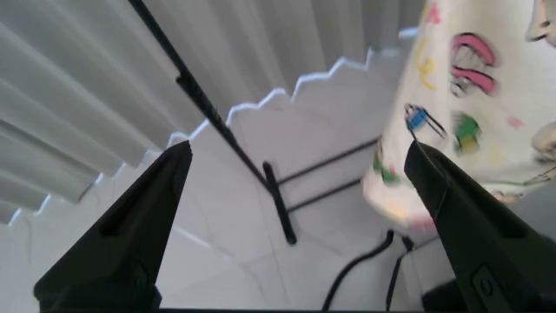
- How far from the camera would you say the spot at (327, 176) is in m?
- 1.2 m
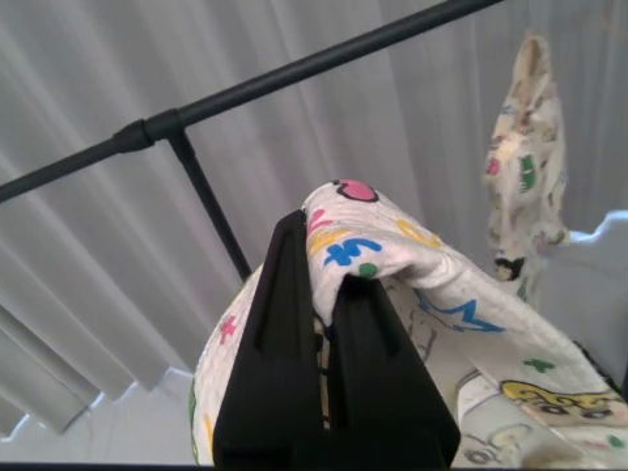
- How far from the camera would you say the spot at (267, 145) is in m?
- 1.2 m
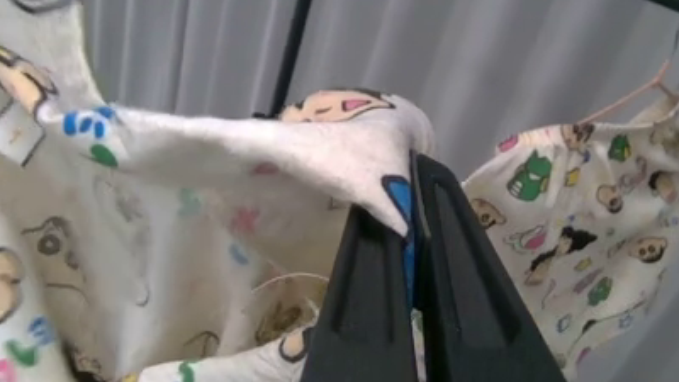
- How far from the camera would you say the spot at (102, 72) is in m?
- 2.2 m
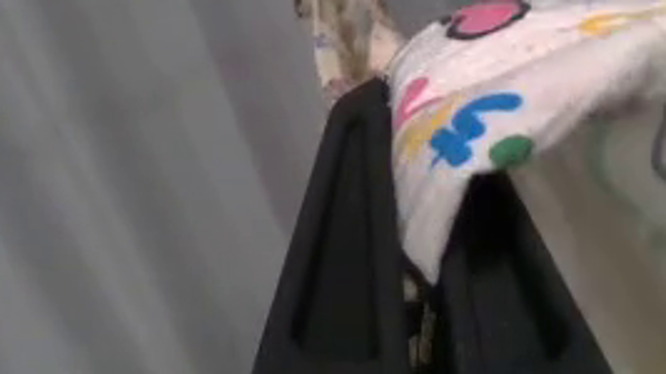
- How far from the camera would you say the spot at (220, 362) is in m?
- 1.4 m
